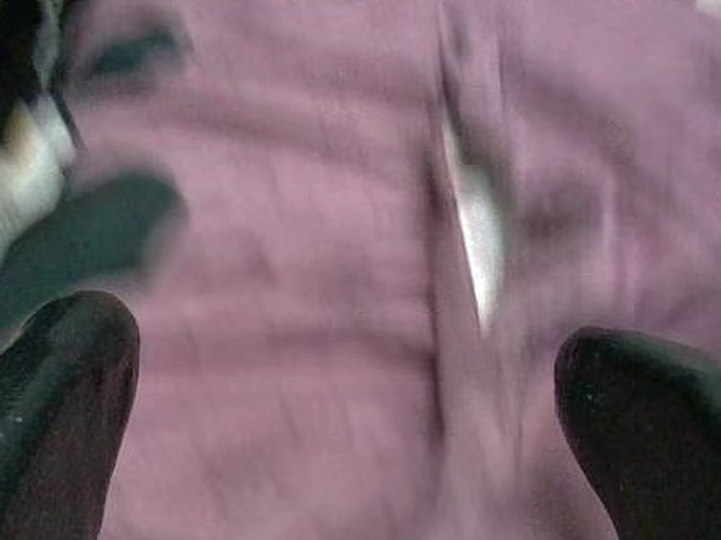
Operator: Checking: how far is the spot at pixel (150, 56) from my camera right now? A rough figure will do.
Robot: Approx. 31 centimetres
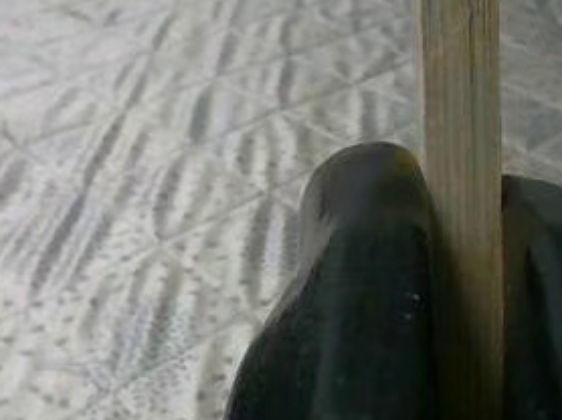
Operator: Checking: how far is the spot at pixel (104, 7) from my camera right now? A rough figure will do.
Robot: Approx. 98 centimetres
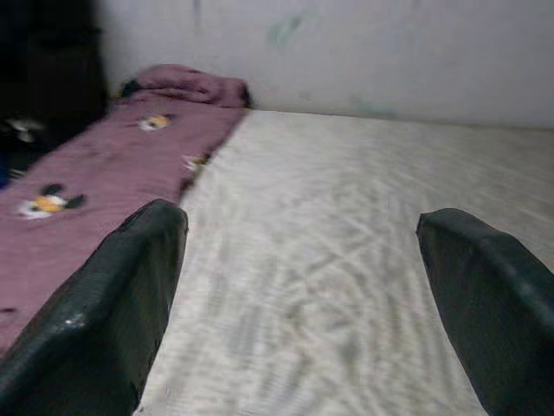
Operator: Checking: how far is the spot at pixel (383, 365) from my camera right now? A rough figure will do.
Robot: Approx. 49 centimetres
